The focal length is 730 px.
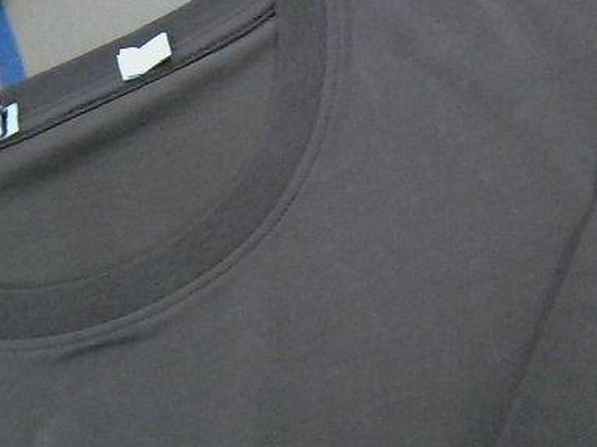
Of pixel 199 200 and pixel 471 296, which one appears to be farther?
pixel 199 200

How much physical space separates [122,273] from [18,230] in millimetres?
43

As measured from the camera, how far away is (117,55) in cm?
26.5

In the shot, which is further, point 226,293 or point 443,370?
point 226,293

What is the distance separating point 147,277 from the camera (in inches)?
9.26

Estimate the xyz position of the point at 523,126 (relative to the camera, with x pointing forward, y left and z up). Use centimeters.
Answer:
(22.1, -6.9, 3.0)

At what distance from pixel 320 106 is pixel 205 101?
4.0 cm

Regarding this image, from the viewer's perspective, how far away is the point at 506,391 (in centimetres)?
19.7

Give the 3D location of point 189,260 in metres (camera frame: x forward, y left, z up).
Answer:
(0.234, 0.034, -0.012)

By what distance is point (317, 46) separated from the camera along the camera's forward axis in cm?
24.7

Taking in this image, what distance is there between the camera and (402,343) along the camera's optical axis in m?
0.21

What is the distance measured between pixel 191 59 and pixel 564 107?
0.412ft

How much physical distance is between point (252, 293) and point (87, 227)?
0.06 meters

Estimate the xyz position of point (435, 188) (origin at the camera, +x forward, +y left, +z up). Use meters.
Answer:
(0.221, -0.042, 0.011)

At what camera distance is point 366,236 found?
8.73 inches

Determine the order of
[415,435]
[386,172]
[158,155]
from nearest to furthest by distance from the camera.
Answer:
[415,435] → [386,172] → [158,155]

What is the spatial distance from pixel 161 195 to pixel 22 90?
0.232 feet

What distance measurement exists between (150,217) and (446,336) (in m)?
0.10

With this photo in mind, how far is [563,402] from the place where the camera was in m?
0.19

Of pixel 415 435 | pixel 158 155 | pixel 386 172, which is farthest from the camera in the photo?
pixel 158 155

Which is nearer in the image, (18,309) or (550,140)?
(550,140)

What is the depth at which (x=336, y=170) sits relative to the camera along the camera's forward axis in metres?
0.23

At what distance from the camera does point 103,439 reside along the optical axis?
22.2 cm
